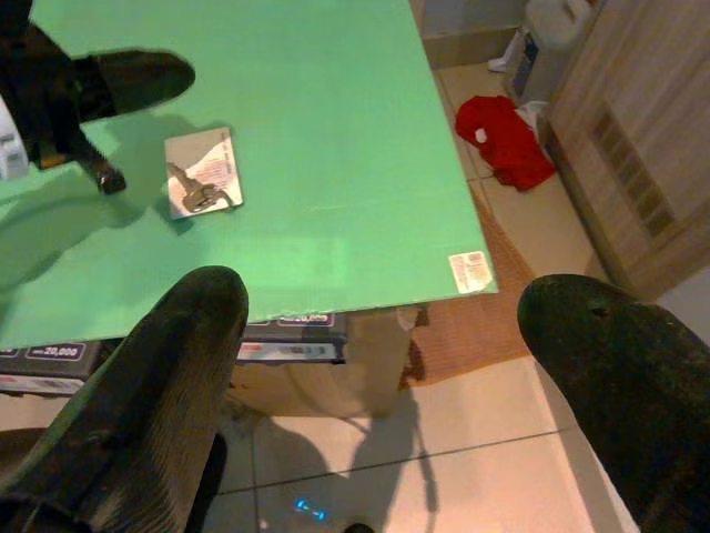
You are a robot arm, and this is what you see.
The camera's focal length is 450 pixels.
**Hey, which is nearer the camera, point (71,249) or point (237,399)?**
point (71,249)

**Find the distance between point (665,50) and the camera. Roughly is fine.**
approx. 64 cm

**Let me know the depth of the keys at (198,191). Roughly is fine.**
approx. 32 cm

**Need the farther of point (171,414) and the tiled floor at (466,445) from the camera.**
the tiled floor at (466,445)

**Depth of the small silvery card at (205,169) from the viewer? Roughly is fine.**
approx. 33 cm

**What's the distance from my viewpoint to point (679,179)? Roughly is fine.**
approx. 66 cm

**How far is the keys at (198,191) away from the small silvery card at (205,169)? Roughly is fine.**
approx. 2 cm

